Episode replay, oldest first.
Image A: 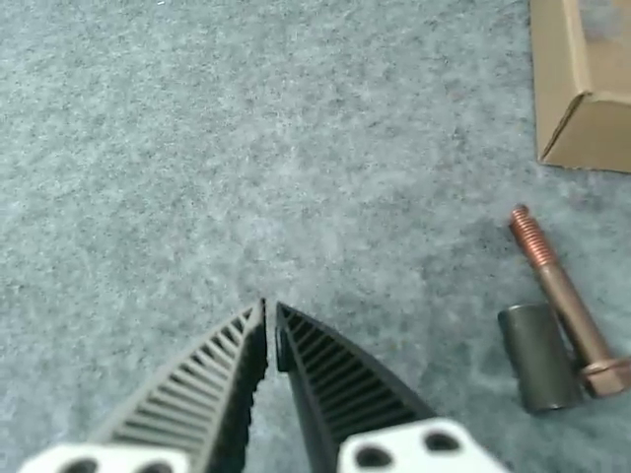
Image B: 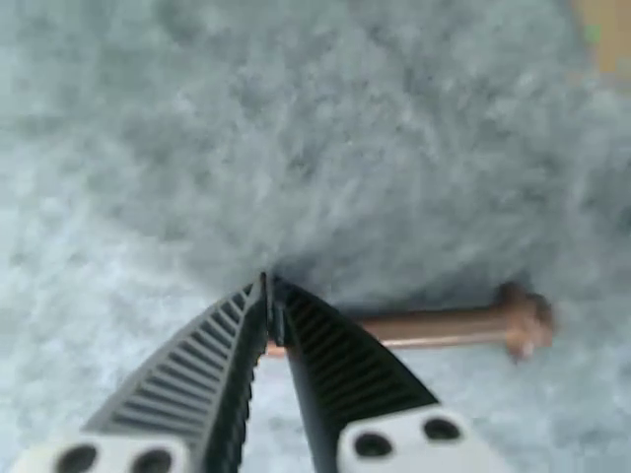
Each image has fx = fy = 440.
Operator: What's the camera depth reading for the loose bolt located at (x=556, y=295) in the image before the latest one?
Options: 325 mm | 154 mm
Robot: 154 mm
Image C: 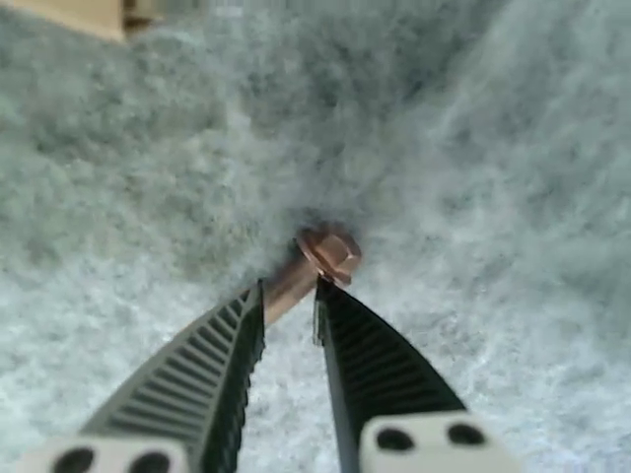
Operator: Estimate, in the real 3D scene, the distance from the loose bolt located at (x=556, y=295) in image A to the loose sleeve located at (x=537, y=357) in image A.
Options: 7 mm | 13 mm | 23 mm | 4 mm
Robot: 23 mm
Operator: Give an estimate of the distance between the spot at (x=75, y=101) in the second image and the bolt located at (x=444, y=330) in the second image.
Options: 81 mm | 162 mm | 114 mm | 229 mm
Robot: 114 mm
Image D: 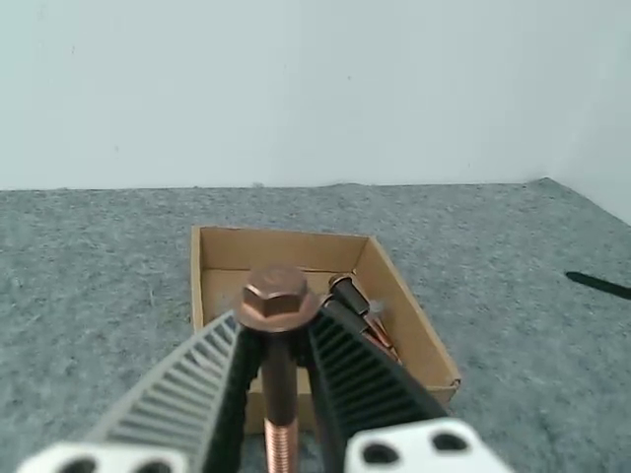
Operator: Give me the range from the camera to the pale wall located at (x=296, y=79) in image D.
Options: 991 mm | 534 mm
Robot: 534 mm
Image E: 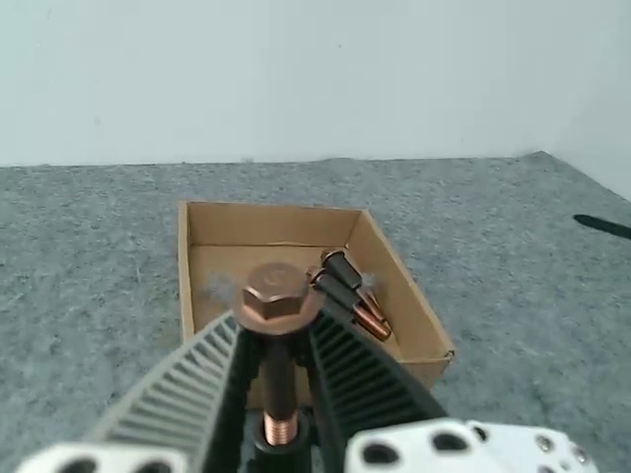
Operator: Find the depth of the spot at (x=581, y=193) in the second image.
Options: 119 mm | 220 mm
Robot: 119 mm
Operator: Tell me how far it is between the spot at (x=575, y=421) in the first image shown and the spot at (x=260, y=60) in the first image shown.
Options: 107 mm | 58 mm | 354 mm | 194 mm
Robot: 194 mm
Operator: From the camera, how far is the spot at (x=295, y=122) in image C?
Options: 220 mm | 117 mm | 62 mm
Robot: 117 mm
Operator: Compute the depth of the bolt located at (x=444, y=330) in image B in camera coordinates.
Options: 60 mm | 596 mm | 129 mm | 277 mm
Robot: 129 mm
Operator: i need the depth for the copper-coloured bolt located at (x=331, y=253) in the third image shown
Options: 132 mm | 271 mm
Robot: 132 mm
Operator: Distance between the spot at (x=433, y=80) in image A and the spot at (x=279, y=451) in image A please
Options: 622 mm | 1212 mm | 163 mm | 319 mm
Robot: 163 mm
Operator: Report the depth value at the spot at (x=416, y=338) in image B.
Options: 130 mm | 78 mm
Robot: 130 mm
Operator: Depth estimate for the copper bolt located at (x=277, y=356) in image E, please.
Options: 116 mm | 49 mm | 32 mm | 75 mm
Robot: 116 mm
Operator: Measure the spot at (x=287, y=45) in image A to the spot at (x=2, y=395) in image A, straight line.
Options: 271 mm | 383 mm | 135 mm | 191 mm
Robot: 191 mm
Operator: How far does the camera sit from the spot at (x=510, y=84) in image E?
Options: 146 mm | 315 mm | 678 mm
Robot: 678 mm
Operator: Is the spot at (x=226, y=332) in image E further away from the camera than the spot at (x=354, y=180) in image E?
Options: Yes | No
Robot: No
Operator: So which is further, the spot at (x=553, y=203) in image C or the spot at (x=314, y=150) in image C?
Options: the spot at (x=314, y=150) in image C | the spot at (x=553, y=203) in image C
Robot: the spot at (x=553, y=203) in image C
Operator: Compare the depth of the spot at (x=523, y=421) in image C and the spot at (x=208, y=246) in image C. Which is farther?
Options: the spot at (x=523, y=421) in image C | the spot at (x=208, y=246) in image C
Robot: the spot at (x=523, y=421) in image C
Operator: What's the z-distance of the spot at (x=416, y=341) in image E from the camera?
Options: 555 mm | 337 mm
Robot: 337 mm
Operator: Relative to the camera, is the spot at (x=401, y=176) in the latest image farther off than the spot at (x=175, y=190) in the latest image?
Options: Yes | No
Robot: Yes
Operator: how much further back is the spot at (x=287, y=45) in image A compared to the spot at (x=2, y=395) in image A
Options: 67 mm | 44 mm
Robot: 44 mm
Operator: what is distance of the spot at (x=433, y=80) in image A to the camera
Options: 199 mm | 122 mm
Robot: 199 mm
